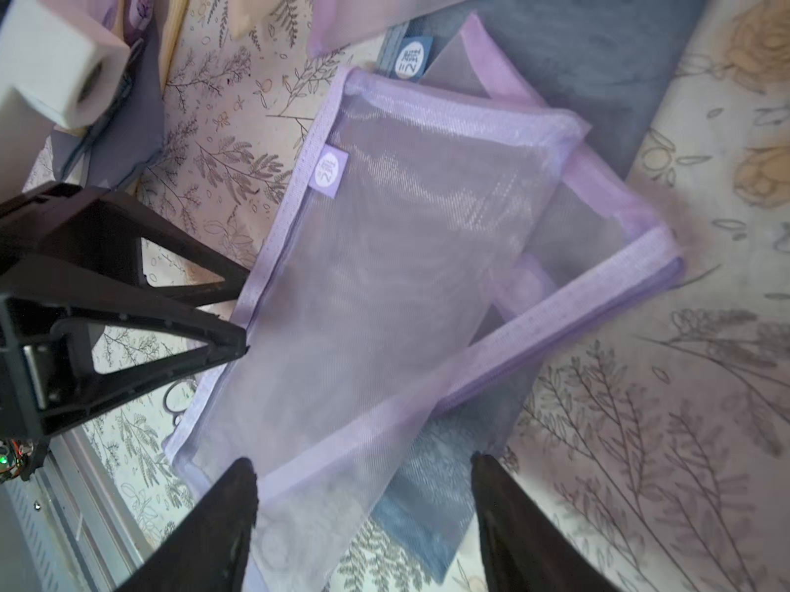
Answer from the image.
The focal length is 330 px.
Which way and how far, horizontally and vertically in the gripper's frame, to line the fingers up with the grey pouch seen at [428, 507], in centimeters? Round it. right by 3, down by 6
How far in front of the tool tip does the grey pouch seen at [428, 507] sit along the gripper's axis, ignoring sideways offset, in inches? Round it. 1
